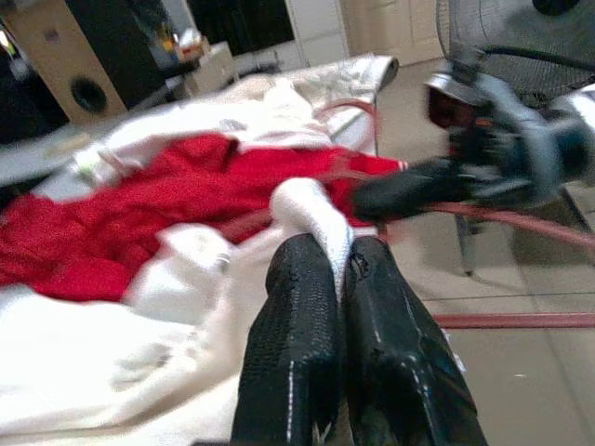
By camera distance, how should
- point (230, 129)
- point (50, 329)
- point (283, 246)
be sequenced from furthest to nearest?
point (230, 129) > point (50, 329) > point (283, 246)

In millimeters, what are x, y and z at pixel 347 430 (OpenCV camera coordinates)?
(8, 36, 66)

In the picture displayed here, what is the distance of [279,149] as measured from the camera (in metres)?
0.47

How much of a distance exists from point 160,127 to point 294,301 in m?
0.54

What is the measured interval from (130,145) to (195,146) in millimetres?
117

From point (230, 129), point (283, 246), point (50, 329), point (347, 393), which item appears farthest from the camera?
point (230, 129)

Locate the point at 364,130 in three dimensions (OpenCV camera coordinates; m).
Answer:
(0.099, -0.144, 0.576)

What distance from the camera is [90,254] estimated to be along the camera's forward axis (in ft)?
1.34

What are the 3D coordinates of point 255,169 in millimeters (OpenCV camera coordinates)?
(-51, -62, 426)

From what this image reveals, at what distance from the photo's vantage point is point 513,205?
0.23m

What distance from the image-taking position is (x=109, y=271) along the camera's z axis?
0.38 meters

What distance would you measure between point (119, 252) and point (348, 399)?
0.38 m

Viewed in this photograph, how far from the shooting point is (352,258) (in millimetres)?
79

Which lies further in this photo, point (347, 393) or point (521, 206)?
point (521, 206)

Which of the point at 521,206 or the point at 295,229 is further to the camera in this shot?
the point at 521,206

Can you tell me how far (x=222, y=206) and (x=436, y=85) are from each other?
0.723ft

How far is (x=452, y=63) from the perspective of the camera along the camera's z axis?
0.24 meters

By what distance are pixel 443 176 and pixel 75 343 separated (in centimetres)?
29.4

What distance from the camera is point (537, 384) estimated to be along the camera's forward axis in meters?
0.86

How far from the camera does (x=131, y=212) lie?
1.384ft

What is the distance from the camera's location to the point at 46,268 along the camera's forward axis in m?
0.45

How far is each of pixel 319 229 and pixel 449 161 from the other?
0.595 ft

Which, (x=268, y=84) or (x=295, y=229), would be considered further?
(x=268, y=84)
